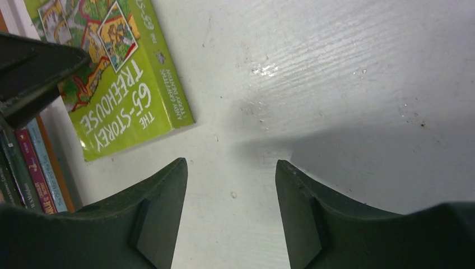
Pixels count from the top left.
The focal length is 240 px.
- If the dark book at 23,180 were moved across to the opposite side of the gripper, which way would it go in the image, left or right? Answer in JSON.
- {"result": "right"}
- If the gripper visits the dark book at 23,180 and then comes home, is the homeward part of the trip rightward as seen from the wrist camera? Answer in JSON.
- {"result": "yes"}
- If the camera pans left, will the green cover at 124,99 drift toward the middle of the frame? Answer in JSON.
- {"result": "yes"}
